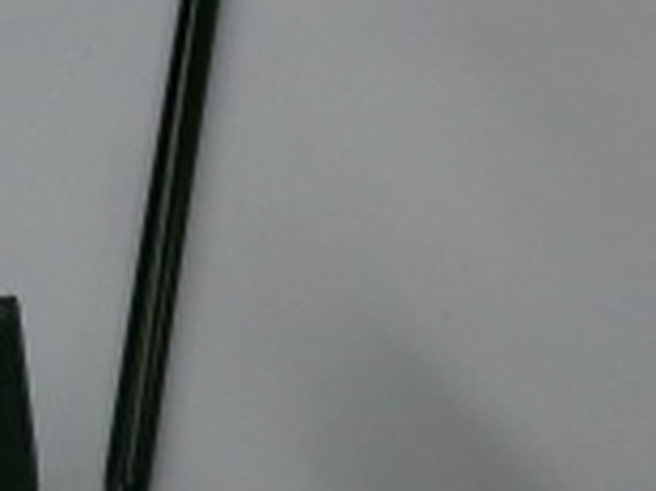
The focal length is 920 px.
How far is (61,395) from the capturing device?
153 mm

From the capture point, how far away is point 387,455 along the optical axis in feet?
0.51

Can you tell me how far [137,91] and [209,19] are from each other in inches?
0.77

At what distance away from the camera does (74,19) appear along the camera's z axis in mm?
174

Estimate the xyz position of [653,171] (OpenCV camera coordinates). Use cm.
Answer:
(6.2, -1.4, 17.5)

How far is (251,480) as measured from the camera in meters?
0.15

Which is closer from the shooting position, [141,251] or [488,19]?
[141,251]

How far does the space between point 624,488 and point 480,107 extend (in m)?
0.07

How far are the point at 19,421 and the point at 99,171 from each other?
0.08m

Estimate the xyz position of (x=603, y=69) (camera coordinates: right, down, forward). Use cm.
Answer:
(5.4, -3.4, 18.1)

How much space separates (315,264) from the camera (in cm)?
16.4

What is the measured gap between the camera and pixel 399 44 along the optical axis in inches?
7.02

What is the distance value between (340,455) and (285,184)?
0.05 meters

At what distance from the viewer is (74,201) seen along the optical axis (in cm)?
16.4

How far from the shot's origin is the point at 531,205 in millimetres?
171

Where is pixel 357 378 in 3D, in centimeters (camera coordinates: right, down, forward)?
(0.5, 2.3, 15.8)

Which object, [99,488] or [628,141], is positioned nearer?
[99,488]

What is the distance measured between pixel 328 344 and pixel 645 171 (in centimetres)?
7.0

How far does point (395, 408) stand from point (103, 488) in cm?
5.0

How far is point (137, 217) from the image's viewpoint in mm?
164
